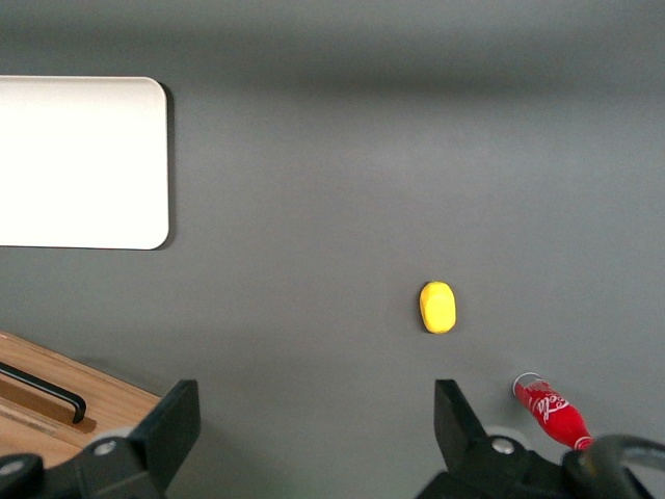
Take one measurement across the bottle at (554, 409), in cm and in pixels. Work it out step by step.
Actual span ~ 4.8 cm
Edges: (540, 424), (565, 399)
Span in pixels = sqrt((565 - 540)**2 + (424 - 399)**2) = 35 px
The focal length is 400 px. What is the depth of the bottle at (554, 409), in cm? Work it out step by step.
Distance = focal length * actual span / span in pixels = 400 * 4.8 / 35 = 54.9 cm
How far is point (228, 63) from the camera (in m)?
0.61
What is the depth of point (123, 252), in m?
0.64
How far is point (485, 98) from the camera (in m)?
0.60
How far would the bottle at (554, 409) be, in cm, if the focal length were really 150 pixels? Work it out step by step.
Distance = focal length * actual span / span in pixels = 150 * 4.8 / 35 = 20.6 cm
